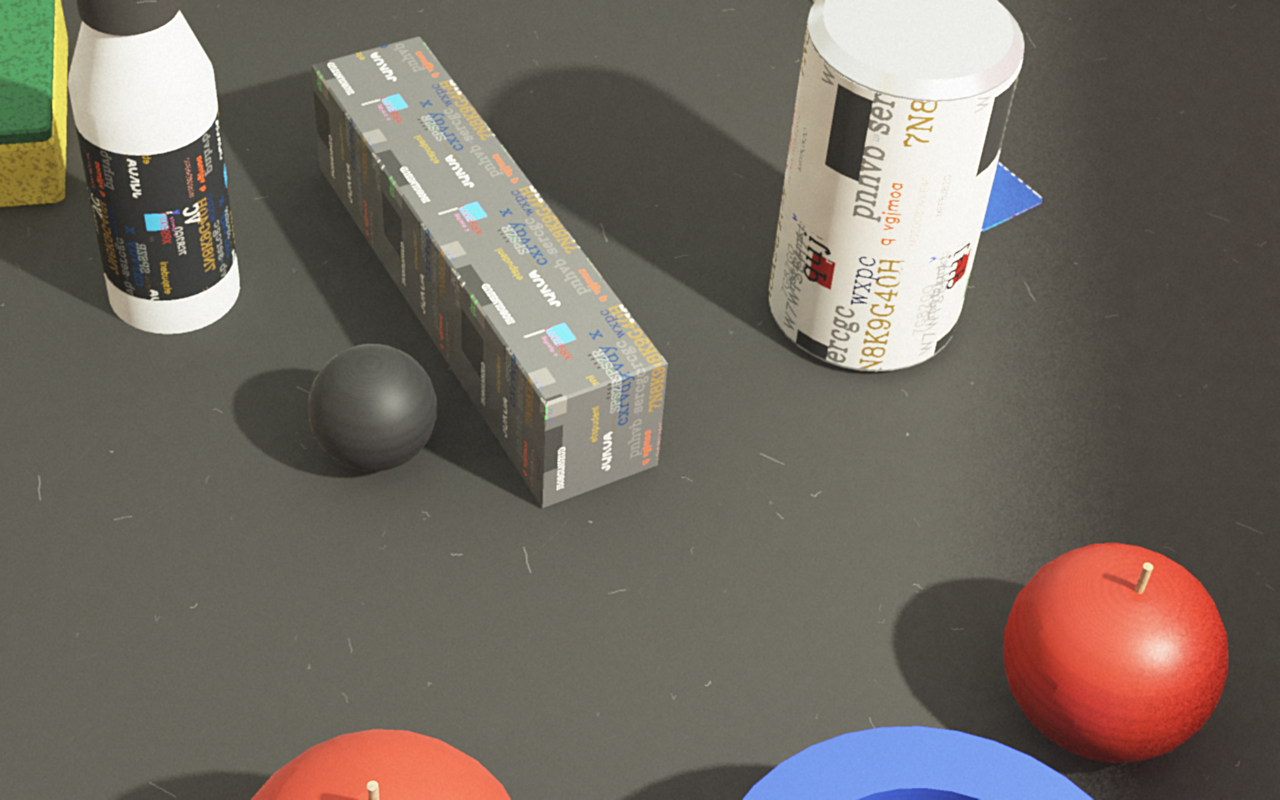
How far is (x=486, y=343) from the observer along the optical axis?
0.602 metres

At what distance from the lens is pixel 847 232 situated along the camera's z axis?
0.610m

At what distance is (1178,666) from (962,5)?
8.36 inches

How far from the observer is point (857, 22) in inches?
23.05

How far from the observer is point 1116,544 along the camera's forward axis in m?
0.546

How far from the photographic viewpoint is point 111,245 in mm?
626

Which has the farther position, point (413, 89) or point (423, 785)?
point (413, 89)

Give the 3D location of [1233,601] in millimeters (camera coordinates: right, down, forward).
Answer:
(183, 62, 596)

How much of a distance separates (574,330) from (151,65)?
0.489ft

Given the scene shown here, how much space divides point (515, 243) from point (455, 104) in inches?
2.90

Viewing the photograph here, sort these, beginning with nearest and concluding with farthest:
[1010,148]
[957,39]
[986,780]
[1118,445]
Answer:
1. [986,780]
2. [957,39]
3. [1118,445]
4. [1010,148]

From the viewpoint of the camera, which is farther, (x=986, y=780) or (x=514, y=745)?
(x=514, y=745)

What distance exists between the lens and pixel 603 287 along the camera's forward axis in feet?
1.991

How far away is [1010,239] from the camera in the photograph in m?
0.707

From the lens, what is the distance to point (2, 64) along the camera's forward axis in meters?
0.688

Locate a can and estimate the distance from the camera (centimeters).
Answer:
[890,174], 58.9 centimeters

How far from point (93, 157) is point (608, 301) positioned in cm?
16.6

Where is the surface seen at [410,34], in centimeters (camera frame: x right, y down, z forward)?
(-9.1, -14.6, 77.2)
